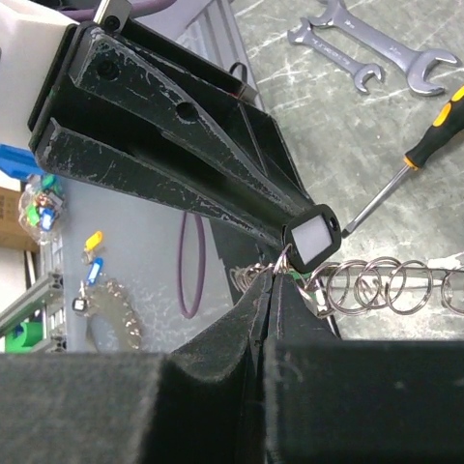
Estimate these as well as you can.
<question>Looking at the black key tag, how wide is it? In inches, please.</question>
<answer>1.1 in.</answer>
<question>What's the depth to the black key tag? In inches, please.</question>
<answer>7.2 in.</answer>
